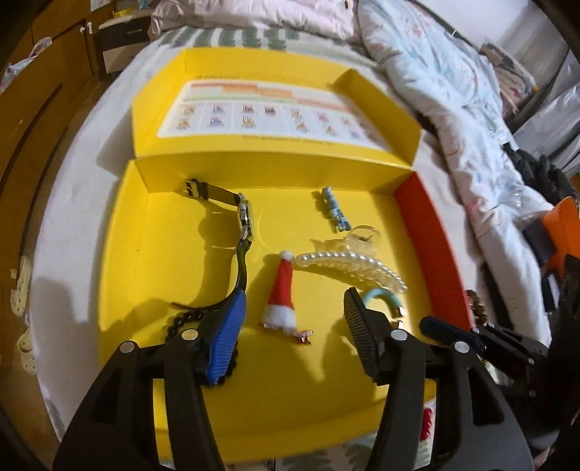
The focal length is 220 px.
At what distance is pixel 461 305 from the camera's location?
181mm

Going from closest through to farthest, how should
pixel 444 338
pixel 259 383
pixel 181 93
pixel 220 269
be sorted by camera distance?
pixel 444 338, pixel 259 383, pixel 220 269, pixel 181 93

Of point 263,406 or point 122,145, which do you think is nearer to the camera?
point 263,406

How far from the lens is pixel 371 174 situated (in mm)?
249

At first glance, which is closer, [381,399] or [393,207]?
[381,399]

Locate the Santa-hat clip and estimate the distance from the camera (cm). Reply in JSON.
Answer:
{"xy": [280, 296], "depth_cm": 16.9}

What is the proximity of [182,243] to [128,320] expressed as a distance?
9.0 centimetres

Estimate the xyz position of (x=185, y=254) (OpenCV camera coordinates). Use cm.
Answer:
(-9.9, 1.7, 19.2)

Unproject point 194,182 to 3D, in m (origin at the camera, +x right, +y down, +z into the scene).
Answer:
(-0.097, -0.054, 0.205)

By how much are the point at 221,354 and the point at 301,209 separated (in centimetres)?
18.4

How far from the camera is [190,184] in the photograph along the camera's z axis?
206 mm

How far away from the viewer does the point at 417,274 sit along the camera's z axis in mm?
239

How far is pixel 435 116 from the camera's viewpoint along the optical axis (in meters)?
0.364

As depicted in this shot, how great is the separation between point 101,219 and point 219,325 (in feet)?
0.647

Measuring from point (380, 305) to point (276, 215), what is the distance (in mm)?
142

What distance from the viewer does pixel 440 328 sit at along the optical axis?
13.2cm

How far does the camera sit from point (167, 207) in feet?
0.683

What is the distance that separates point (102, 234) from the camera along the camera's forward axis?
167 mm
